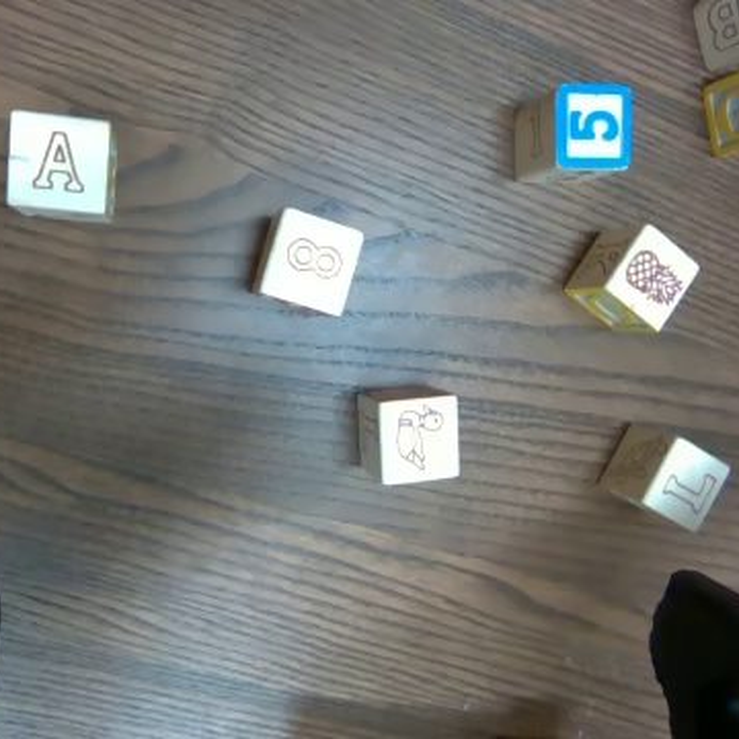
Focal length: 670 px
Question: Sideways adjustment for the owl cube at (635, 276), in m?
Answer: 0.126 to the right

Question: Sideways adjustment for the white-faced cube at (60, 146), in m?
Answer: 0.076 to the left

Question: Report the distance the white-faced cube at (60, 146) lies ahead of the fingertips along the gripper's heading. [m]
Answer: 0.147

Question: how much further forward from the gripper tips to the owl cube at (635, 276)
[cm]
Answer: 17.0

